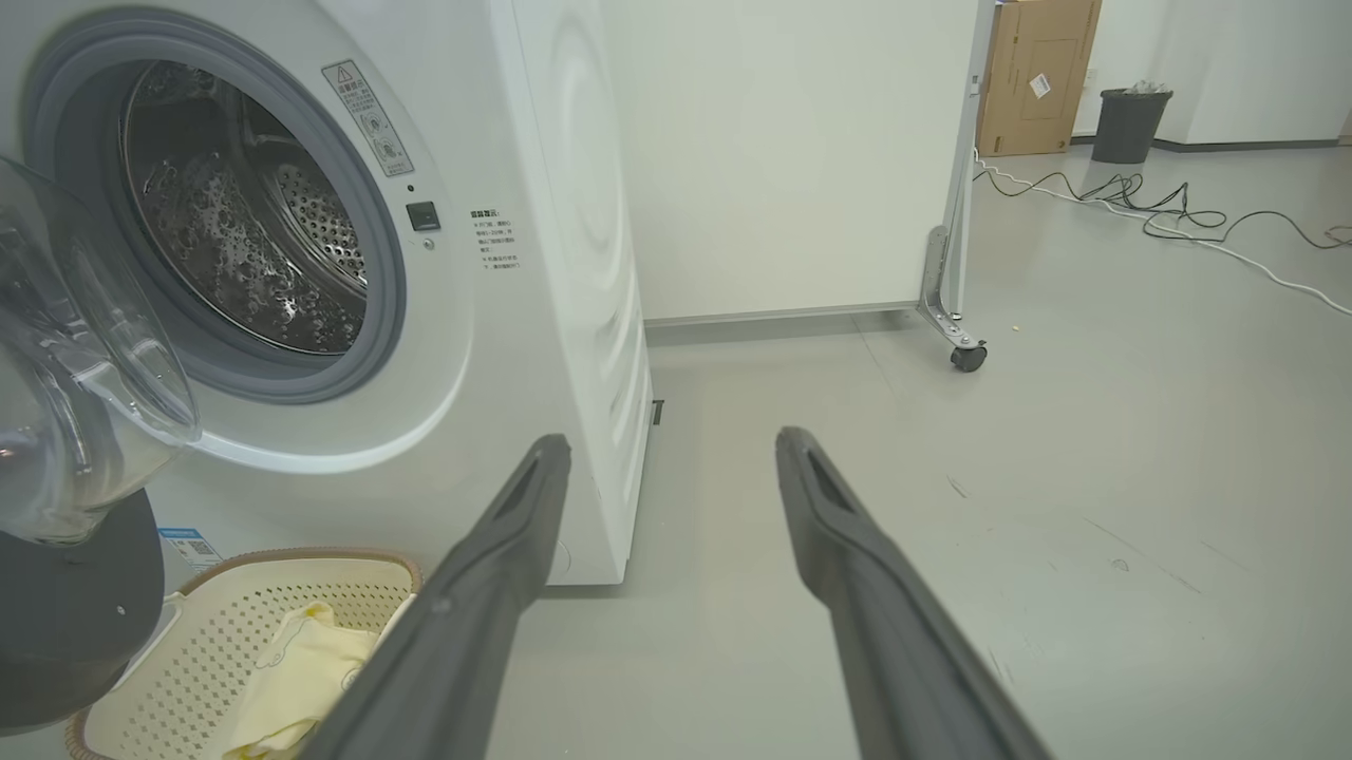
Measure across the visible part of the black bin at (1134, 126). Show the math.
True size ≈ 23.5 cm
Endpoints: (1099, 121), (1155, 129)
Size in pixels = √((1155 − 1099)² + (129 − 121)²) = 57 px
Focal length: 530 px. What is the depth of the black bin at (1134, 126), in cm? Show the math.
Depth = focal length × true size ÷ size in pixels = 530 × 23.5 ÷ 57 = 218.5 cm
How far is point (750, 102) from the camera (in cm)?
93.2
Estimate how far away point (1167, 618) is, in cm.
55.4
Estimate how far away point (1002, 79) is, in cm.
253.1
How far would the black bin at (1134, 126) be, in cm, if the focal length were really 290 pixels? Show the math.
Depth = focal length × true size ÷ size in pixels = 290 × 23.5 ÷ 57 = 119.6 cm
